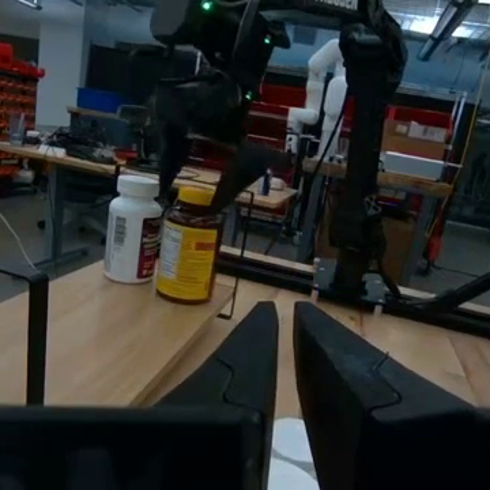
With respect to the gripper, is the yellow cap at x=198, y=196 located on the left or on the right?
Left.
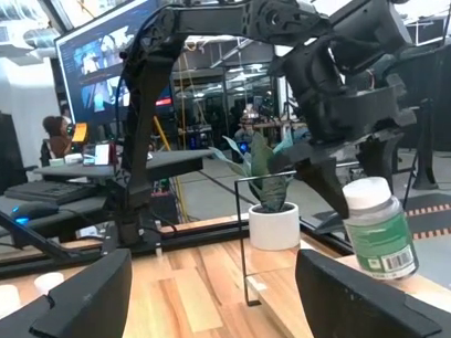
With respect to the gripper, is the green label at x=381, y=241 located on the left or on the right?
Right.
